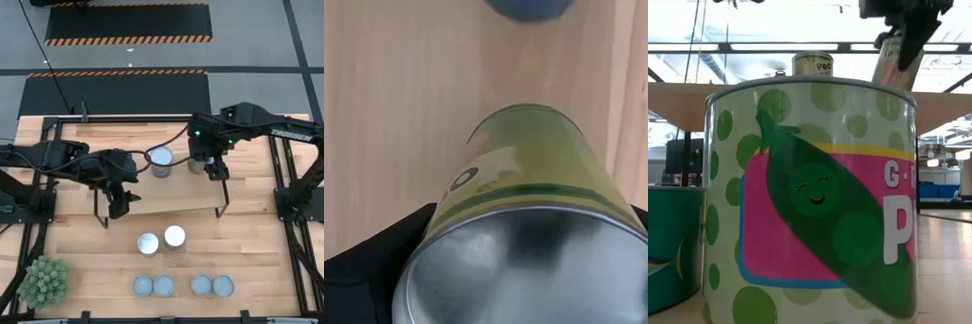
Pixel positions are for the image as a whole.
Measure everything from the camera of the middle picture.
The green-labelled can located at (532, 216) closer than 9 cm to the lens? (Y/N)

Y.

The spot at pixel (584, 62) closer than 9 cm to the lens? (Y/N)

N.

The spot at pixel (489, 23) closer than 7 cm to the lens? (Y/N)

N.

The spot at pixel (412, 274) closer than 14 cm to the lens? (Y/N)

Y.

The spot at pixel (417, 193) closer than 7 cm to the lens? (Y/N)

N.

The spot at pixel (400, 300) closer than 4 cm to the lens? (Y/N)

N.

